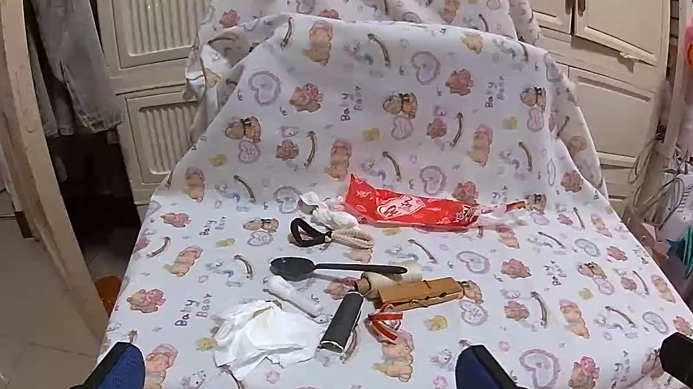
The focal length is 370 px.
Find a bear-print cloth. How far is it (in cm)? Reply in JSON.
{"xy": [448, 110], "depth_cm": 36.4}
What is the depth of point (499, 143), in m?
0.372
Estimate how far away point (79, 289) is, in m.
0.589
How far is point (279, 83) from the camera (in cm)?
35.0
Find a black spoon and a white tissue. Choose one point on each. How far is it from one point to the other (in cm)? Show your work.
Black spoon: at (291, 268), depth ≈ 31.6 cm
White tissue: at (254, 332), depth ≈ 25.7 cm
Gap across the image ≈ 4.9 cm
Depth gap = 31.6 - 25.7 = 5.9 cm
Straight-line distance = √(gap across the image² + depth gap²) = √(4.9² + 5.9²) = 7.7 cm
